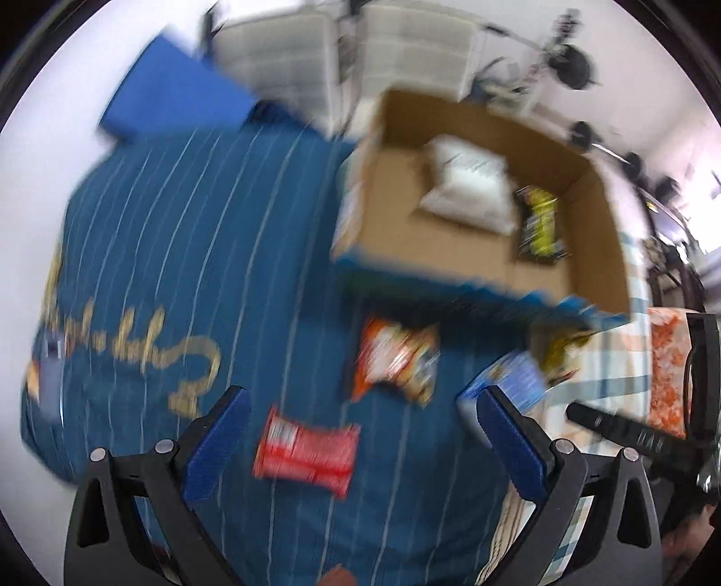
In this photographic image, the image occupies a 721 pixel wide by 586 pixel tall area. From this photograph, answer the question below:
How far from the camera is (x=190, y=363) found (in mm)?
275

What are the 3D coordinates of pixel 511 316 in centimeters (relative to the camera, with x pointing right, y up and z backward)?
(15.7, -1.3, -26.6)

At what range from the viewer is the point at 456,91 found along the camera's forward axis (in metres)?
0.74

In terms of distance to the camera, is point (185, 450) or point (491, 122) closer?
point (185, 450)

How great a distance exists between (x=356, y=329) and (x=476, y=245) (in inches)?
7.22

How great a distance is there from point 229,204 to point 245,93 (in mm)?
581

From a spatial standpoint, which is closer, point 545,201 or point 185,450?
point 185,450

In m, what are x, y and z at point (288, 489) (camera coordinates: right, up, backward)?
(-0.082, -0.202, -0.247)

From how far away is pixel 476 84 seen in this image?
49.62 inches

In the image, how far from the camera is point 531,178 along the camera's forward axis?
1.147ft

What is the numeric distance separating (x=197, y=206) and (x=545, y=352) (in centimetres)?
50.1

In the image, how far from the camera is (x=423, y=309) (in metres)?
0.29

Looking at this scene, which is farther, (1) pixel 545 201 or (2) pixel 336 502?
(1) pixel 545 201

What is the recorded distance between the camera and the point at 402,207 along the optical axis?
1.098 feet

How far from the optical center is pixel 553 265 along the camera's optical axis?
325 millimetres

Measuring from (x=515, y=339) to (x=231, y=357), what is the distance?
331 mm

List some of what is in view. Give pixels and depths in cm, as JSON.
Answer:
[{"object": "box", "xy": [595, 235], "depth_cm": 27.4}, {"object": "white pack", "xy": [469, 185], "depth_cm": 29.5}]

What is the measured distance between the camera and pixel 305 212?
0.33 m
